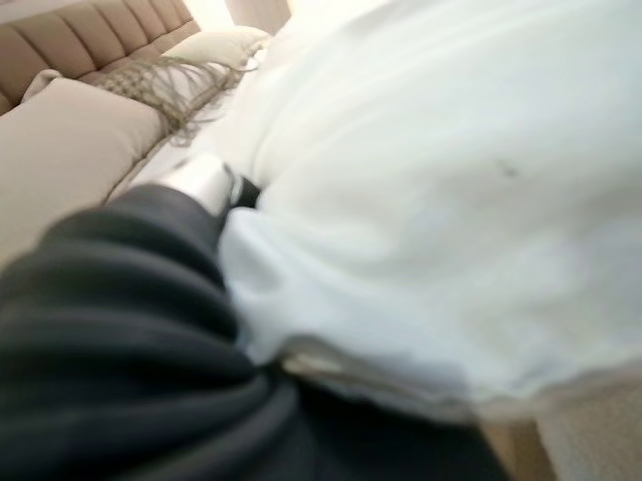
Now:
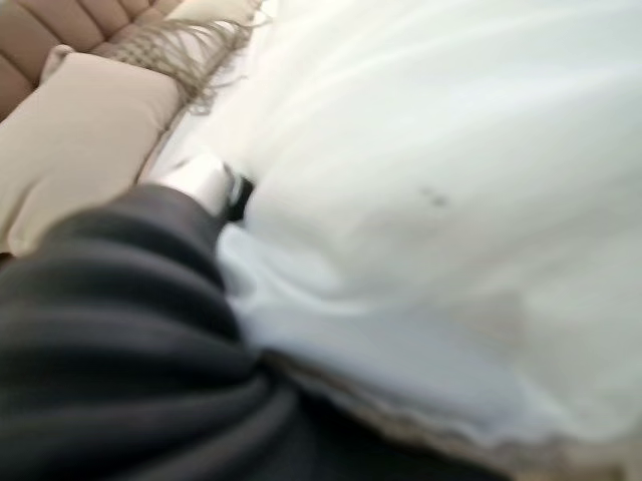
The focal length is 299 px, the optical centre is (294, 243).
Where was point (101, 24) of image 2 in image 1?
[95, 55]
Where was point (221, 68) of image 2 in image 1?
[207, 105]
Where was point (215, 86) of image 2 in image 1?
[199, 121]
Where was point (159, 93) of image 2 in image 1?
[141, 123]
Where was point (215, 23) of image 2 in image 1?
[207, 64]
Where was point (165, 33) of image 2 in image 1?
[155, 68]
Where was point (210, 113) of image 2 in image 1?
[191, 144]
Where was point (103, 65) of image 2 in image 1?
[89, 92]
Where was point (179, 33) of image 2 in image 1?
[169, 70]
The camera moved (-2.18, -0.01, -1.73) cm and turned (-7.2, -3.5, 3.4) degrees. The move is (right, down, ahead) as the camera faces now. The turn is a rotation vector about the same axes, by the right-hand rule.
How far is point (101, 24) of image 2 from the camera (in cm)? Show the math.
In image 1: (95, 55)
Lens distortion: small
Without the rotation = (95, 55) rotated by (7.2, 3.5, -3.4) degrees = (92, 20)
Disparity in x = 92 - 101 = -9 px, too small to triangulate
Depth by eye: about 103.8 cm
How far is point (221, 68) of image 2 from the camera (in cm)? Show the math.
In image 1: (207, 105)
Lens distortion: small
Without the rotation = (207, 105) rotated by (7.2, 3.5, -3.4) degrees = (212, 65)
Disparity in x = 212 - 221 = -9 px, too small to triangulate
Depth by eye: about 91.3 cm
